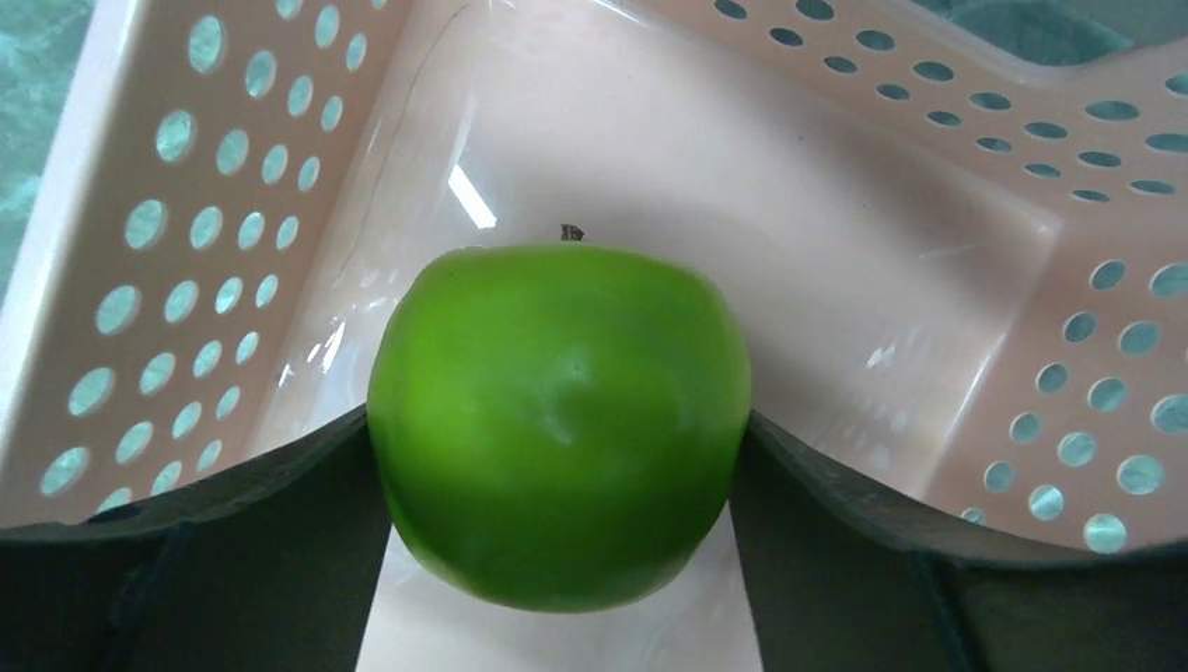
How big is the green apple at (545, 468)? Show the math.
Physical span ≈ 7.0 cm
Endpoints: (519, 608), (588, 243)
Span in the image = √((588 − 519)² + (608 − 243)²) = 371 px
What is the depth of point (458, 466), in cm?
10.5
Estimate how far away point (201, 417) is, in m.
0.14
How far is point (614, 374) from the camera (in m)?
0.10
